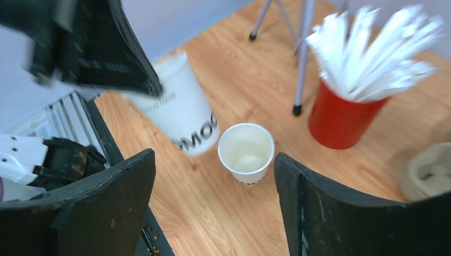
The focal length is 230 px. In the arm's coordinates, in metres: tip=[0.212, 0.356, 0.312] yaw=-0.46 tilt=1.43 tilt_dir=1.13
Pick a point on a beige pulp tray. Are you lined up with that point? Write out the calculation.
Beige pulp tray: pixel (426, 175)
Where the gripper would land, going straight down: (246, 224)
Error right in the image ≈ 0.291 m
Error up in the image ≈ 0.058 m
Image right, in the arm's axes = (cos(yaw), sin(yaw)) = (cos(-0.46), sin(-0.46)) = (0.896, -0.444)
Image up, in the arm's axes = (-sin(yaw), cos(yaw)) = (0.444, 0.896)
Move = error right * image right + error up * image up = 0.291 * (0.896, -0.444) + 0.058 * (0.444, 0.896) = (0.286, -0.077) m
Target = tip + move = (0.212, 0.356) + (0.286, -0.077) = (0.498, 0.279) m
Length of the move = sqrt(0.286^2 + (-0.077)^2) = 0.296 m
Lined up (within 0.02 m)? 0.296 >= 0.02, so no
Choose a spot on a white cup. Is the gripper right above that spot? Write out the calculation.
White cup: pixel (181, 114)
Where the gripper would land, going straight down: (246, 224)
Error right in the image ≈ -0.052 m
Error up in the image ≈ 0.081 m
Image right, in the arm's axes = (cos(yaw), sin(yaw)) = (cos(-0.46), sin(-0.46)) = (0.896, -0.444)
Image up, in the arm's axes = (-sin(yaw), cos(yaw)) = (0.444, 0.896)
Move = error right * image right + error up * image up = -0.052 * (0.896, -0.444) + 0.081 * (0.444, 0.896) = (-0.011, 0.096) m
Target = tip + move = (0.212, 0.356) + (-0.011, 0.096) = (0.201, 0.452) m
Length of the move = sqrt((-0.011)^2 + 0.096^2) = 0.097 m
Lined up (within 0.02 m)? 0.097 >= 0.02, so no
